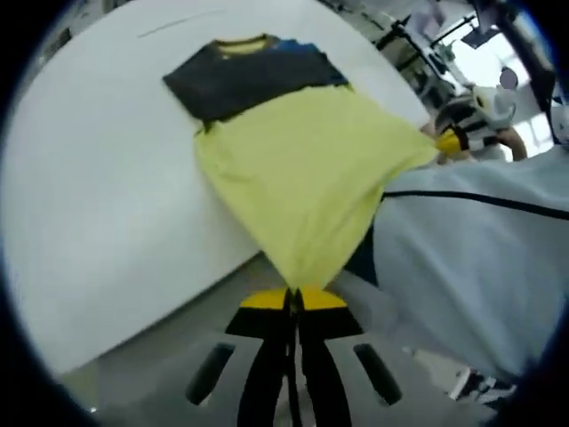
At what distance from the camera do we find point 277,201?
7.28 inches

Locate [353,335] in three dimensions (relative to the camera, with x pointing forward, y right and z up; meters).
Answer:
(0.063, 0.026, -0.053)

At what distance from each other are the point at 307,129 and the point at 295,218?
132mm

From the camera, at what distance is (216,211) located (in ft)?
0.706

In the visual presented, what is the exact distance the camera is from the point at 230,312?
20.2 cm

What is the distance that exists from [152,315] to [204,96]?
31.0cm

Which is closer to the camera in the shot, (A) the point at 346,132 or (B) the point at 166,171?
(B) the point at 166,171

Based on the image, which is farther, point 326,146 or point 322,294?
point 326,146

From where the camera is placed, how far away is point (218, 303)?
19.8cm

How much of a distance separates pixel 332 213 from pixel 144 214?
222 millimetres

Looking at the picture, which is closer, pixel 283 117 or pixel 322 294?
pixel 322 294

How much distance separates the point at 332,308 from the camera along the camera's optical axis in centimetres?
8.7

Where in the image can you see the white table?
(98, 205)

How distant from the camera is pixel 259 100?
9.39 inches

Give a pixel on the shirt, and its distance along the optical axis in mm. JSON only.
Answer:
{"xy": [293, 169], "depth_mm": 207}

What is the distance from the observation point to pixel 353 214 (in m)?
0.189

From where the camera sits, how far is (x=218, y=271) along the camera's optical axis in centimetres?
20.5

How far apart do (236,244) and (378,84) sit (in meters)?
0.513

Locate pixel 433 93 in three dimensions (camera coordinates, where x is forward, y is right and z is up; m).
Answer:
(1.286, 1.503, 1.218)
